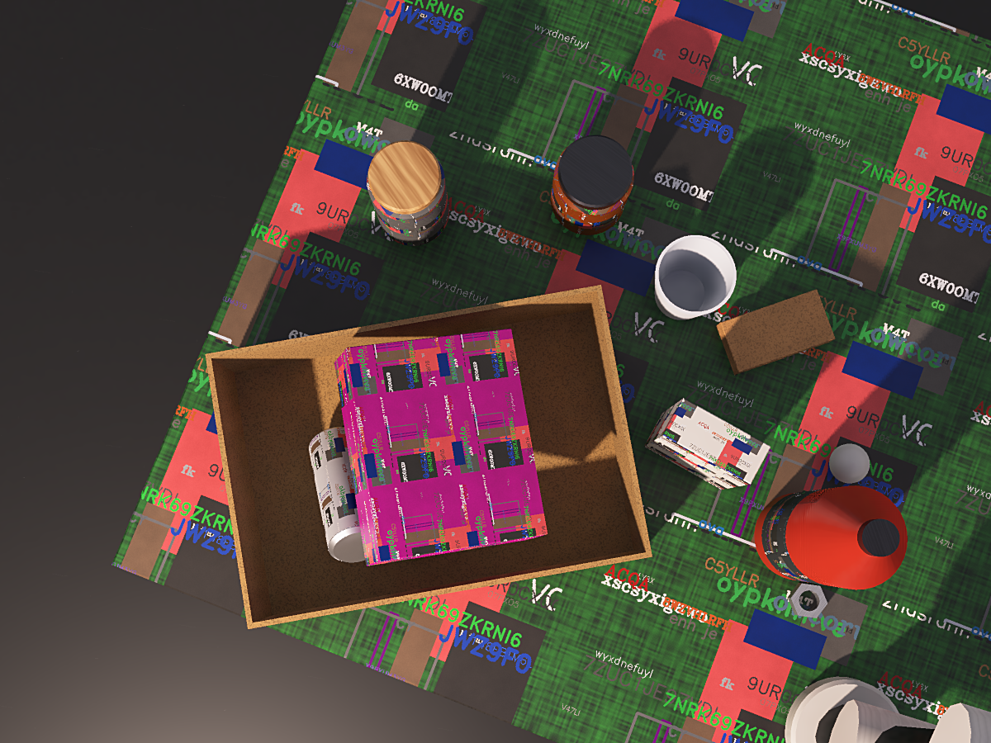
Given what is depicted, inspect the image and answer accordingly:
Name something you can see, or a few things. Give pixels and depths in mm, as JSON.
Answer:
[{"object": "can", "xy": [336, 494], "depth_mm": 1329}, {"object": "ball", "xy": [849, 463], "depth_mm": 1396}]

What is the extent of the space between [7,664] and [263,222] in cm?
100.8

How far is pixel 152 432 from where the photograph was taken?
2152mm

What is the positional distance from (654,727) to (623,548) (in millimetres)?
180

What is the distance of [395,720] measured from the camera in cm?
210.3

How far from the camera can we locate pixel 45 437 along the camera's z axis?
2151 millimetres

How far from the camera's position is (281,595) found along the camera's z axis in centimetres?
141.7

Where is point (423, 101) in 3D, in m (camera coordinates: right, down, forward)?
(-0.076, -0.283, 1.478)

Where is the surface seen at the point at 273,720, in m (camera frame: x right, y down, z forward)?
(-0.332, 0.522, 2.103)

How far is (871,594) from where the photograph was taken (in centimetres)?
142.0

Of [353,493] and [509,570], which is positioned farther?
[509,570]

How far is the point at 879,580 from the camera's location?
1184 millimetres

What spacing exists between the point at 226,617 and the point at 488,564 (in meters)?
0.82

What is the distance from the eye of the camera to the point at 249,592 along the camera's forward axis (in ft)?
4.31

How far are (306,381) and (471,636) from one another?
1.011 ft

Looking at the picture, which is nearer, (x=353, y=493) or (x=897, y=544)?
(x=897, y=544)

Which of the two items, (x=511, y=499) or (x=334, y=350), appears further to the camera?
(x=334, y=350)

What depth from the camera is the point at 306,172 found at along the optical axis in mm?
1469
